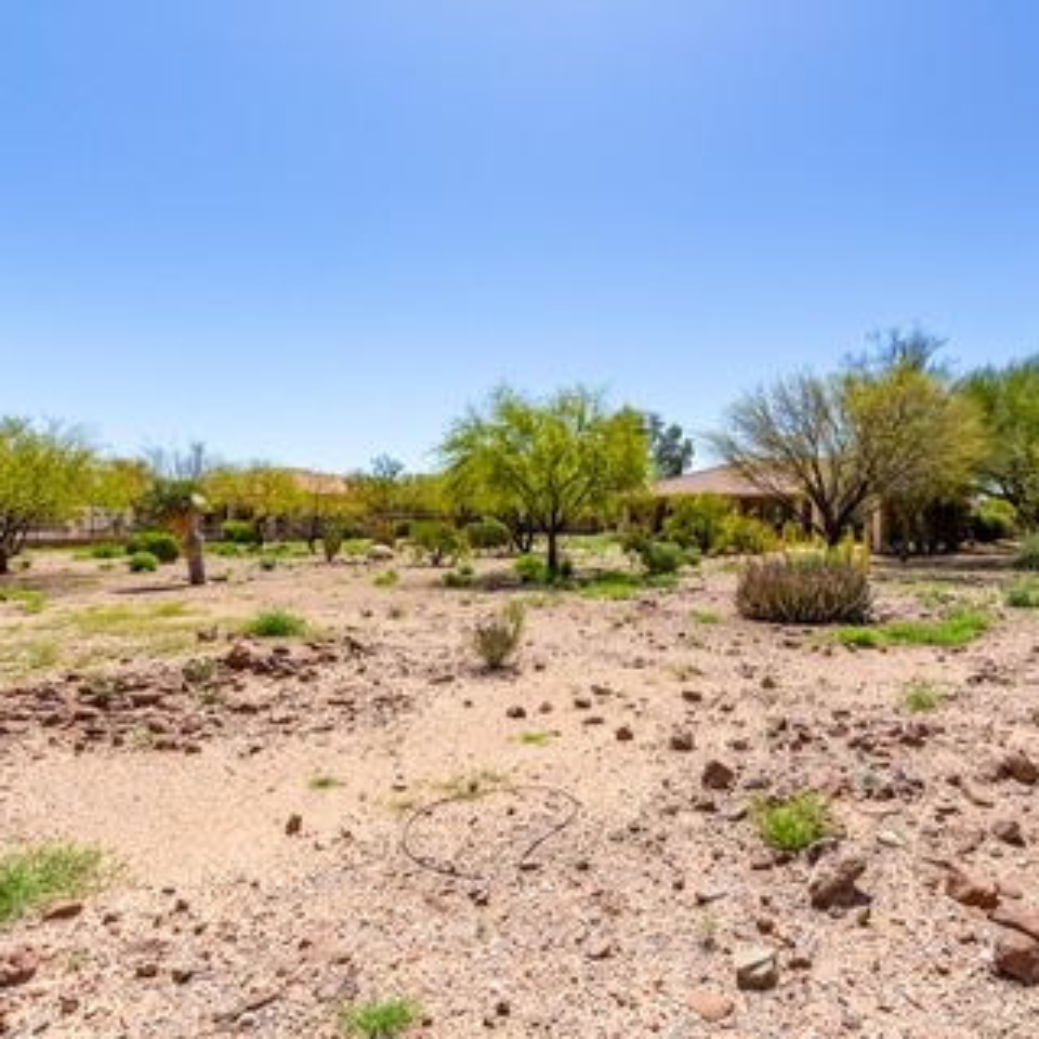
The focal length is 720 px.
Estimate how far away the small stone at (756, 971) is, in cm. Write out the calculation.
Opposite edges: (733, 968), (780, 968)
Physical size ≈ 17.0 cm
Size in the image = 780 - 733 = 47 px
Depth = focal length * physical size / size in the image = 720 * 17.0 / 47 = 260.4 cm
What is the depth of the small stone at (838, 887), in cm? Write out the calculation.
Opposite edges: (809, 898), (869, 898)
Physical size ≈ 25.1 cm
Size in the image = 869 - 809 = 60 px
Depth = focal length * physical size / size in the image = 720 * 25.1 / 60 = 301.2 cm
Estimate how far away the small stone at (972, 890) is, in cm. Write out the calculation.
Opposite edges: (946, 882), (998, 900)
Physical size ≈ 22.8 cm
Size in the image = sqrt((998 - 946)^2 + (900 - 882)^2) = 55 px
Depth = focal length * physical size / size in the image = 720 * 22.8 / 55 = 298.5 cm
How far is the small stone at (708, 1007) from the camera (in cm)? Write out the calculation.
Opposite edges: (688, 1004), (734, 1004)
Physical size ≈ 15.9 cm
Size in the image = 734 - 688 = 46 px
Depth = focal length * physical size / size in the image = 720 * 15.9 / 46 = 248.9 cm
